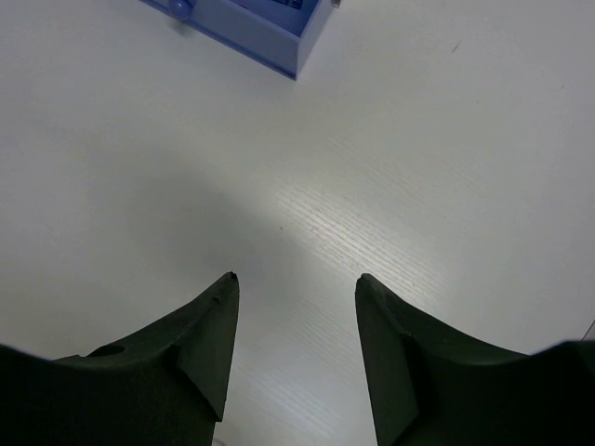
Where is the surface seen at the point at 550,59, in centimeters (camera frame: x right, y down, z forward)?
(24.4, -16.7, 35.9)

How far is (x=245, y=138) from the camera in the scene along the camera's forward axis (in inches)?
13.66

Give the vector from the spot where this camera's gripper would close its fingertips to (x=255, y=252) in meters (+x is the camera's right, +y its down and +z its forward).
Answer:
(-0.044, 0.002, 0.199)

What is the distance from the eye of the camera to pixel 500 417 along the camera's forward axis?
5.0cm

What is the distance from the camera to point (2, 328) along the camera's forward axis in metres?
0.338

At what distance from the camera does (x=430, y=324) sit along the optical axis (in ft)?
0.301

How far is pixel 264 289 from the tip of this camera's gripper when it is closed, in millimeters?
206

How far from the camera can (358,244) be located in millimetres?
352

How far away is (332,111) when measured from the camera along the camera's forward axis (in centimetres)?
35.0

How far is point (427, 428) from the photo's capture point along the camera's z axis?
0.069 meters

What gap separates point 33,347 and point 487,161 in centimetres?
46.9

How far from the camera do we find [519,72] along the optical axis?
35.7 cm

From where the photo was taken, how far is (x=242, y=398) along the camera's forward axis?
0.348 meters

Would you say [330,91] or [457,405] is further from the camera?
[330,91]

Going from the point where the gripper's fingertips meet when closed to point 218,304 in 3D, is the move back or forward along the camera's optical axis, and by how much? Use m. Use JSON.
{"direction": "back", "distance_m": 0.040}

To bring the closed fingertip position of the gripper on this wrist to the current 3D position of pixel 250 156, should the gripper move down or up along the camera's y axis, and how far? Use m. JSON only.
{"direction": "up", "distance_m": 0.089}

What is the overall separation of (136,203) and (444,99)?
312mm

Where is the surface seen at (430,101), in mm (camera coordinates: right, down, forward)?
(123, -122, 354)

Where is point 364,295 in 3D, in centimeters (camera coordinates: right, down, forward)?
(2.1, 2.4, 12.8)

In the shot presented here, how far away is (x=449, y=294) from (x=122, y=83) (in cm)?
37.3

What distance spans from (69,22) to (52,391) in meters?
0.413

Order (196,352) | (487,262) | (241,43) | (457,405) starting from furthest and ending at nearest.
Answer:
1. (487,262)
2. (241,43)
3. (196,352)
4. (457,405)

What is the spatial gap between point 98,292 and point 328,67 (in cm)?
30.6

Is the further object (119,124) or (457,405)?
(119,124)

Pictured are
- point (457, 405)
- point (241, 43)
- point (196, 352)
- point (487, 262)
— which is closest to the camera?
point (457, 405)

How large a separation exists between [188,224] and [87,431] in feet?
1.015

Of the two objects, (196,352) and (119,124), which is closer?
(196,352)
